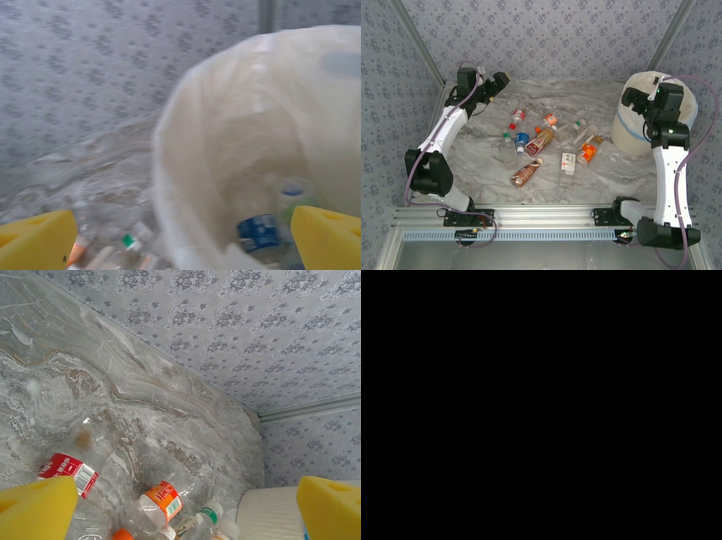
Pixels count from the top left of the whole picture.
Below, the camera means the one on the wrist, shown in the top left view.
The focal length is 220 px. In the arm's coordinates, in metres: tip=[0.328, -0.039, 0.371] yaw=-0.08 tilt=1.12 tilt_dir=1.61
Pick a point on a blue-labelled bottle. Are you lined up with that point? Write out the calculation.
Blue-labelled bottle: at (257, 231)
Where the gripper would land if it went straight down: (210, 249)
Error right in the image ~ 0.043 m
Error up in the image ~ 0.061 m
Image right, in the arm's axes = (cos(yaw), sin(yaw)) = (cos(-0.08), sin(-0.08)) = (0.997, -0.080)
Image up, in the arm's axes = (-sin(yaw), cos(yaw)) = (0.080, 0.997)
Move = error right * image right + error up * image up = 0.043 * (0.997, -0.080) + 0.061 * (0.080, 0.997) = (0.048, 0.057) m
Goal = tip + move = (0.328, -0.039) + (0.048, 0.057) = (0.376, 0.018) m
Length of the move = sqrt(0.048**2 + 0.057**2) = 0.075 m
Lined up (within 0.02 m)? 0.075 >= 0.02, so no
